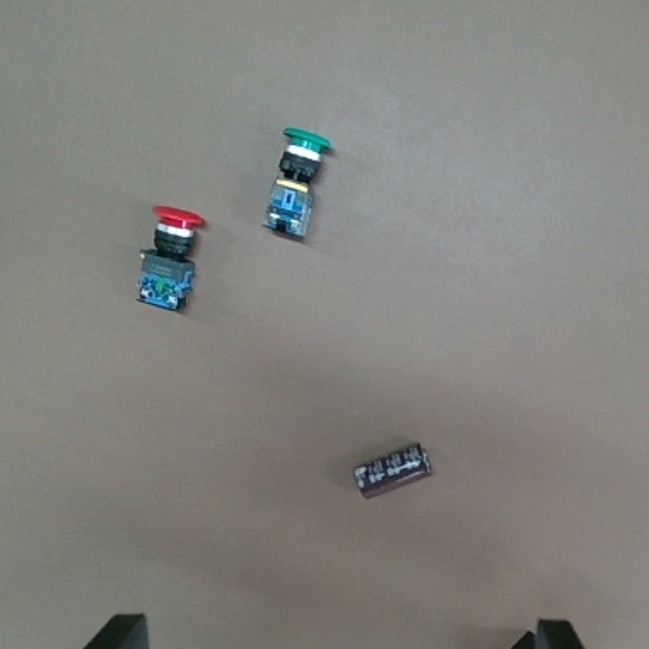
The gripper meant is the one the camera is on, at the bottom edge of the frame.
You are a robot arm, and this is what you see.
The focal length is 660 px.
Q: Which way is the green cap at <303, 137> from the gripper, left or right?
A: Left.
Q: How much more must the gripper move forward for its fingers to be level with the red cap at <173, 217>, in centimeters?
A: About 37.0 cm.
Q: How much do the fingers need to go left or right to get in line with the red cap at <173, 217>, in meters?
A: Left: 0.156 m.
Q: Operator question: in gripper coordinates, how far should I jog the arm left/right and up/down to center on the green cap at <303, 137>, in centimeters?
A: Left: 5.3 cm; up: 21.5 cm.
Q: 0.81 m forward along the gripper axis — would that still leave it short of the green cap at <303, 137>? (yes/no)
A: No.
